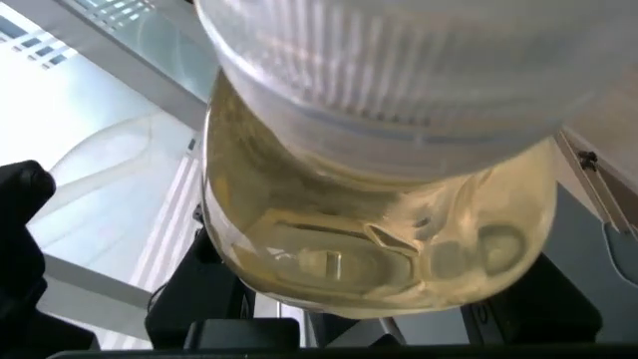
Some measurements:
Question: Could you estimate how far point (626, 108) is from the camera? Roughly is fine. Say it as you would aloud.
Answer: Fifty centimetres.

Question: Camera-to-point (613, 112) range? Roughly is fine. Say it as you would aloud.
Answer: Fifty-two centimetres.

Question: Point (198, 103) is how far from the camera? Roughly is fine. Say it as you would aloud.
Answer: One hundred eighty centimetres.

